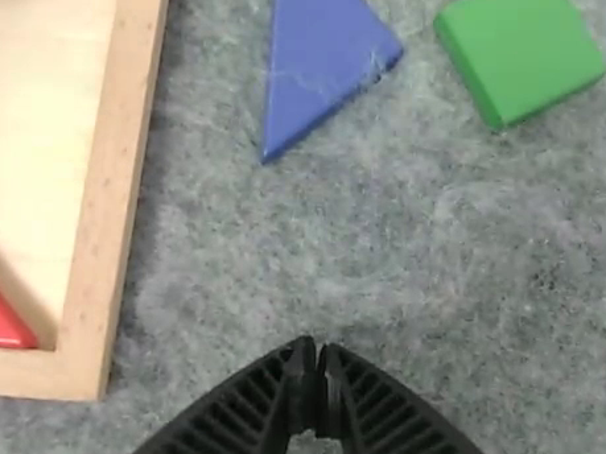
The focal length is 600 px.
<question>How far does the purple triangle @ (316, 38) sit from the point at (299, 151) (centimeters)?</question>
<answer>~2.9 centimeters</answer>
<question>Depth reading at the purple triangle @ (316, 38) (centimeters)?</question>
<answer>~15.9 centimeters</answer>
<question>Say the depth of the point at (441, 276). [centimeters]</question>
<answer>~15.6 centimeters</answer>
<question>I need the depth offset of the point at (299, 151) relative to the point at (206, 442), please. [centimeters]</question>
<answer>~6.2 centimeters</answer>
<question>How far does the camera sit from the point at (27, 293) (centimeters)?</question>
<answer>~14.1 centimeters</answer>
<question>How far away does the point at (457, 176) sit from the point where this was shot (centimeters)?</question>
<answer>~16.2 centimeters</answer>
<question>camera to the point at (148, 69) distance pls
[centimeters]</question>
<answer>~14.8 centimeters</answer>
